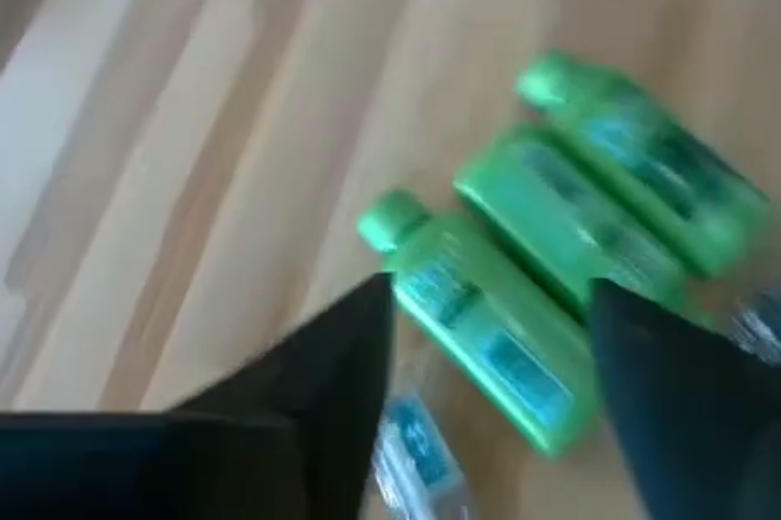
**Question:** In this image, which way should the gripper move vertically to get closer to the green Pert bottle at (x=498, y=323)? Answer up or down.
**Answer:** Down

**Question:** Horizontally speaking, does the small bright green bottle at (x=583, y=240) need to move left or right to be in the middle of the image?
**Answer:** Left

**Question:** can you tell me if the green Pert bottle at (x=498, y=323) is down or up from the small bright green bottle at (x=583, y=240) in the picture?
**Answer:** Down

